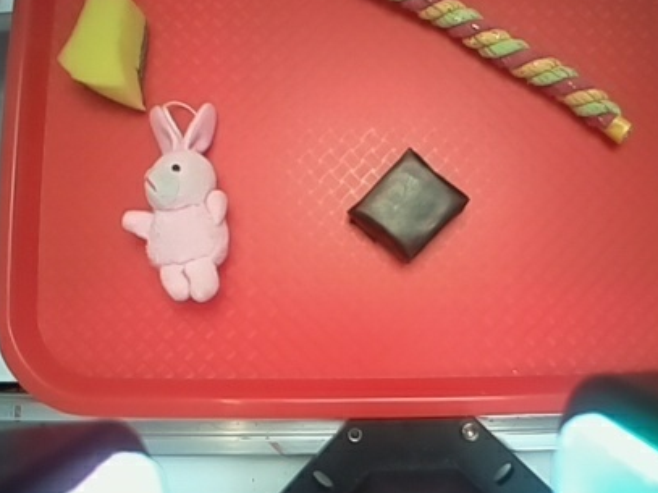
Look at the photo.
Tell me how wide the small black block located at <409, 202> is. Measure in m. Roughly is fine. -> Around 0.05 metres, I'd say.
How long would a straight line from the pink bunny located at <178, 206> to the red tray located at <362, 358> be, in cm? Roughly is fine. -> roughly 12 centimetres
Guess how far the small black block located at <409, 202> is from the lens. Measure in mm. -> Roughly 274 millimetres from the viewpoint.
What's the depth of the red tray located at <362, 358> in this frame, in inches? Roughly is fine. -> The red tray located at <362, 358> sits about 11 inches away.
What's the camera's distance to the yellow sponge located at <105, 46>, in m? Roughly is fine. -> That's 0.27 metres.
